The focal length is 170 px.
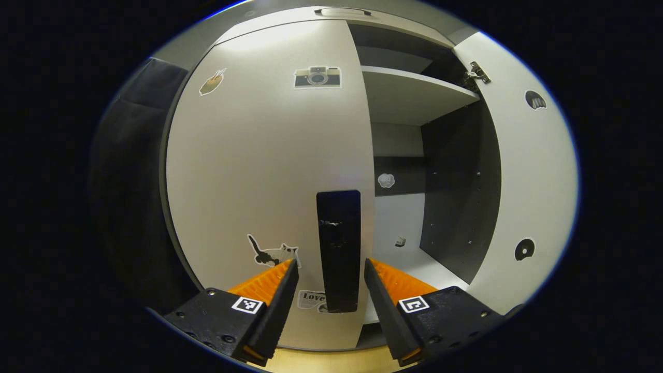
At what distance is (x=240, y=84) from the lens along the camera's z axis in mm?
132

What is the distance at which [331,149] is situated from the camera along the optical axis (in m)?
0.14

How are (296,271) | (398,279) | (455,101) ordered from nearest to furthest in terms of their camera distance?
1. (398,279)
2. (296,271)
3. (455,101)

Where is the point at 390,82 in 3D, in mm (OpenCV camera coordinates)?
(97, -196, 203)

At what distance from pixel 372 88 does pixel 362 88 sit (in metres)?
0.13

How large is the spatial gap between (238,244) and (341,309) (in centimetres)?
13.2

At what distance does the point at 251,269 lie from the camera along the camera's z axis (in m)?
0.15

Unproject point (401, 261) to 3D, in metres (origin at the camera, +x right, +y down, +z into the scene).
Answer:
(0.198, 0.233, 0.393)

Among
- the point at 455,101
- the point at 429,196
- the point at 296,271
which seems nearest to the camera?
the point at 296,271

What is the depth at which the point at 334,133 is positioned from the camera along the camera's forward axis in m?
0.14

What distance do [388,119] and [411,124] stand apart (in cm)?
8.4

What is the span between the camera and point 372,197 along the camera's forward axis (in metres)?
0.15

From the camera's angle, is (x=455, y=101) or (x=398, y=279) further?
(x=455, y=101)

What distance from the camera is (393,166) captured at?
433mm

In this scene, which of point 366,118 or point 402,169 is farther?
point 402,169

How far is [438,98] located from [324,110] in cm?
26.7

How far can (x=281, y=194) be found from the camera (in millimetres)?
145

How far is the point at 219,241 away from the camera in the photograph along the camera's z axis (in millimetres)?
147

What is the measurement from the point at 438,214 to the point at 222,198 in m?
0.47

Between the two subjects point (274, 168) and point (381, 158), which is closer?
point (274, 168)

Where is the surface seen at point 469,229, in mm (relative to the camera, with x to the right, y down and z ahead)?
(296, 99, 254)

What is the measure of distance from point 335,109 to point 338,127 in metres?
0.02

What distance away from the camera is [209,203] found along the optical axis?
0.468 ft
